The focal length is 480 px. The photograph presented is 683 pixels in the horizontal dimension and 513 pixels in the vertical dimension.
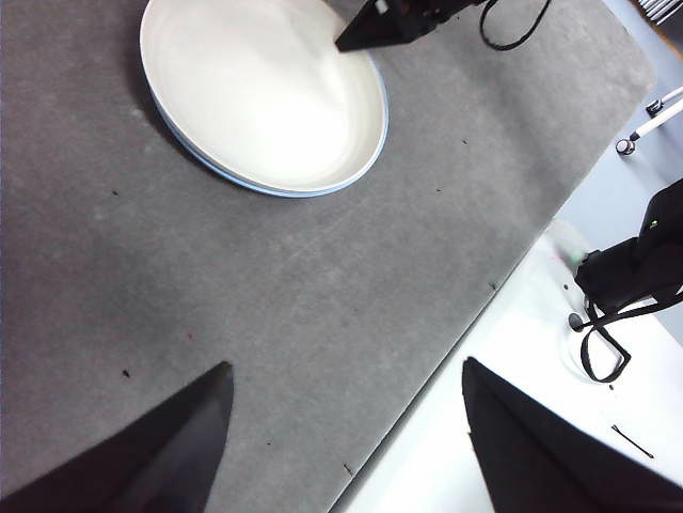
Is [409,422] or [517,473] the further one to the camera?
[409,422]

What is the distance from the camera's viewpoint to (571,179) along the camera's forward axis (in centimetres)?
58.8

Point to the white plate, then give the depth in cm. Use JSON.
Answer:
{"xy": [268, 96], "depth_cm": 41.9}

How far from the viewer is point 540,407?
95mm

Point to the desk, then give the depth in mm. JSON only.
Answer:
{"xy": [268, 300], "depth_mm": 356}

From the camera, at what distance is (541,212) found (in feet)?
1.772

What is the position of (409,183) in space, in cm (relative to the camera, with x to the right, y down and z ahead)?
(5.8, -7.1, 46.6)

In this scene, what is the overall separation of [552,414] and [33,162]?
341 mm

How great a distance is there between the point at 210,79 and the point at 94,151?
0.112 m

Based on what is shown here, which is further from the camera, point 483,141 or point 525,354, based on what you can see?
point 483,141

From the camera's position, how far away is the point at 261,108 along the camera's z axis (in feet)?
1.350

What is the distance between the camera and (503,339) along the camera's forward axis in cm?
44.6

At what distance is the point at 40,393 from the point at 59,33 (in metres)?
0.258

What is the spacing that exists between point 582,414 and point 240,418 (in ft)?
1.058

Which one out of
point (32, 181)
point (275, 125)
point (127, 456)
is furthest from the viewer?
point (275, 125)

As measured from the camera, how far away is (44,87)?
0.336 metres

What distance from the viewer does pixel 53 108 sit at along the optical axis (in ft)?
1.096

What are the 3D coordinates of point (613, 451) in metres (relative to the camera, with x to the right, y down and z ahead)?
(0.043, 0.032, 0.080)

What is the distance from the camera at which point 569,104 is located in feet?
2.128
